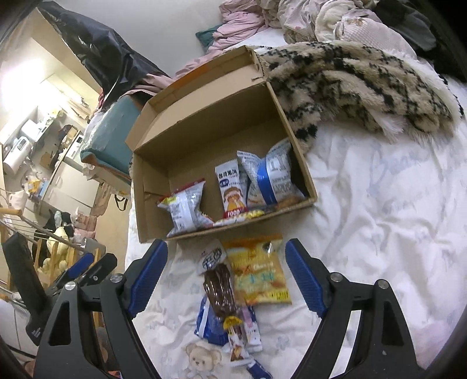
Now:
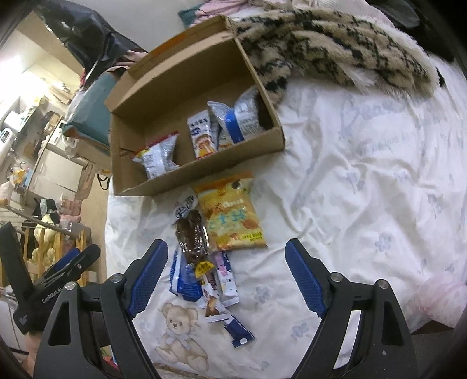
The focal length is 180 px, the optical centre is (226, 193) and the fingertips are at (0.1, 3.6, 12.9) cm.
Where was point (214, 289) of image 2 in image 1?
[240, 338]
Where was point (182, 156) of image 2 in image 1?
[209, 204]
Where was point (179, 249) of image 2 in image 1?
[207, 300]
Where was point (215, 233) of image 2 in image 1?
[243, 291]
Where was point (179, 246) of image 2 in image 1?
[206, 297]
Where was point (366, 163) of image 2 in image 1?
[390, 223]
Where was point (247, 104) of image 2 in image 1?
[280, 160]
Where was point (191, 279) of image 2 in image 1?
[219, 329]
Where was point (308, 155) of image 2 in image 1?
[337, 215]
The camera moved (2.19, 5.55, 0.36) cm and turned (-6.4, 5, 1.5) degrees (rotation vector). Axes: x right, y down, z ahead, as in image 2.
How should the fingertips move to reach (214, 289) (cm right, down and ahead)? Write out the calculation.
Match in image 1: (240, 338)
Lens distortion: too large to triangulate
Estimated depth ~ 20.6 cm
Right of the camera ~ -1.4 cm
Down from the camera ~ 12.2 cm
From the fingertips = (right, down, depth) - fingertips = (-1.4, 12.2, 20.6) - (0.1, 3.6, 12.9) = (-1.5, 8.6, 7.7) cm
If I closed now, would that point be between the fingertips? no
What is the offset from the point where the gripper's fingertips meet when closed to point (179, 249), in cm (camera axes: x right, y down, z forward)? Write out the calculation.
Match in image 1: (207, 300)
Lens distortion: too large to triangulate
Estimated depth ~ 25.0 cm
Right of the camera ~ -6.9 cm
Down from the camera ~ 8.3 cm
From the fingertips = (right, down, depth) - fingertips = (-6.9, 8.3, 25.0) - (0.1, 3.6, 12.9) = (-7.0, 4.7, 12.1) cm
If I closed now, would that point be between the fingertips? no
